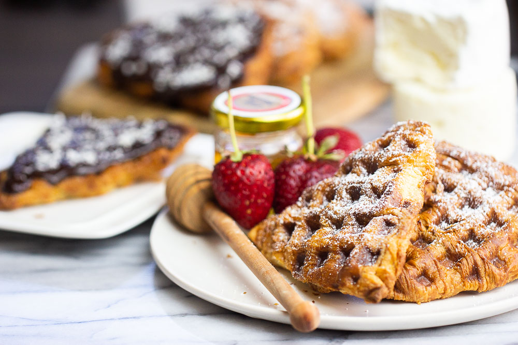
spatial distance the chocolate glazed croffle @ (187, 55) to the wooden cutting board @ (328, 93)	12.3 centimetres
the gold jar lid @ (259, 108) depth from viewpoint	46.7 centimetres
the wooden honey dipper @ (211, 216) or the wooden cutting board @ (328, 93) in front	the wooden honey dipper
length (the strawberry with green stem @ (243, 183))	7.2 centimetres
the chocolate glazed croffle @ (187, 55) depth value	68.4 centimetres
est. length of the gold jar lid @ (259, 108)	5.2 centimetres
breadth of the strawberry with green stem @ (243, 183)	3.3 centimetres
